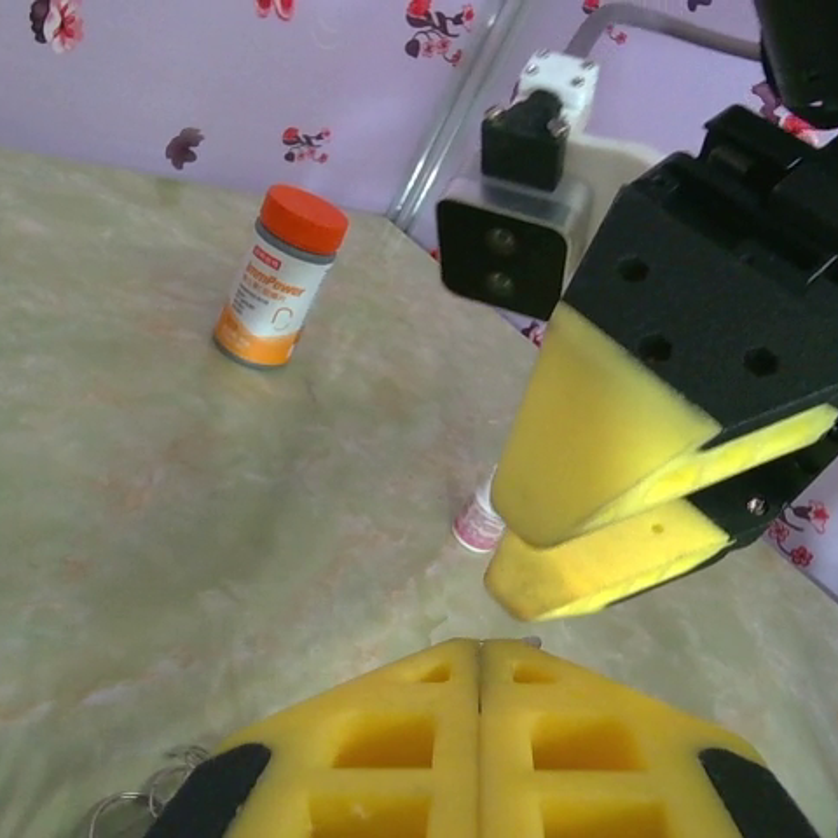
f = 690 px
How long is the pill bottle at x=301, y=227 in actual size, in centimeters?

11.5

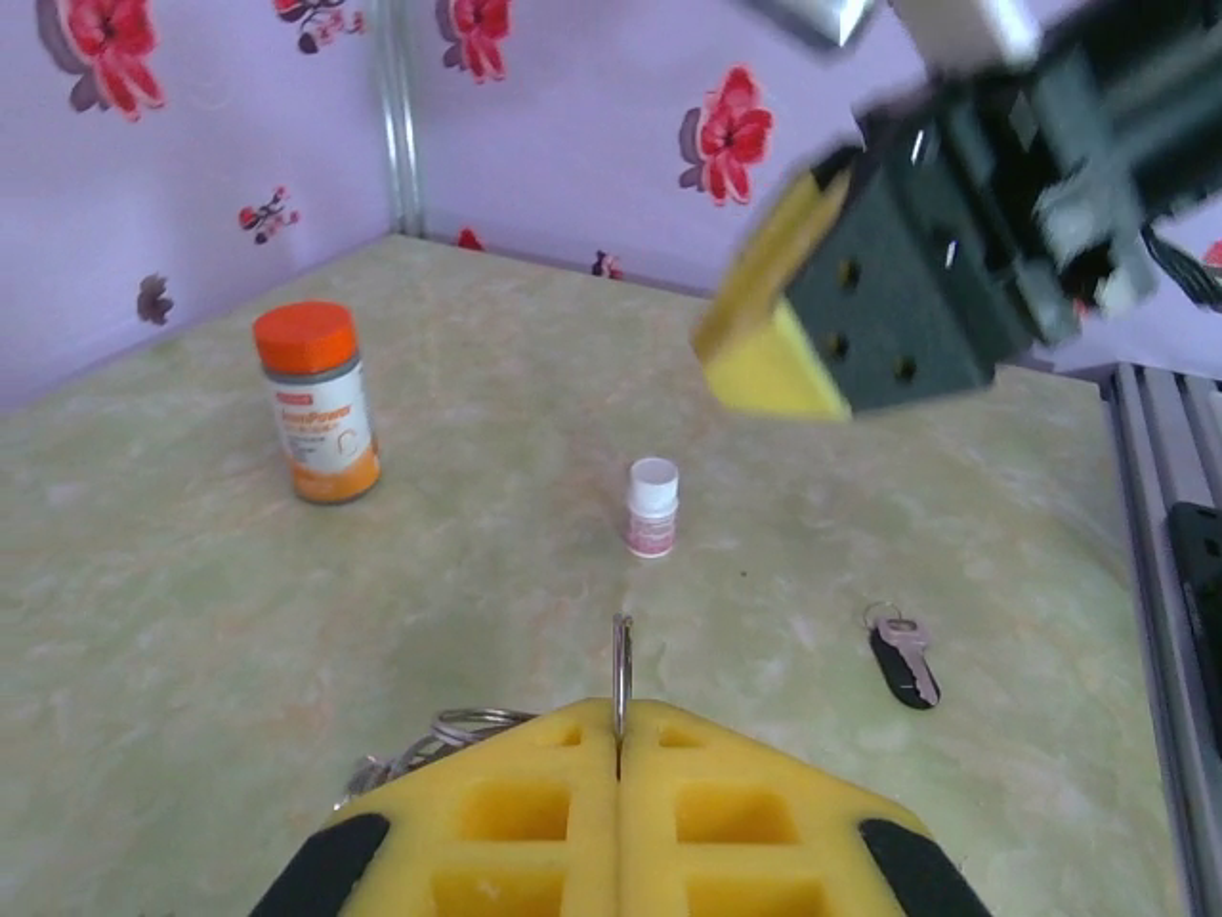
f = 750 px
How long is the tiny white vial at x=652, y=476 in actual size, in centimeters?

5.6

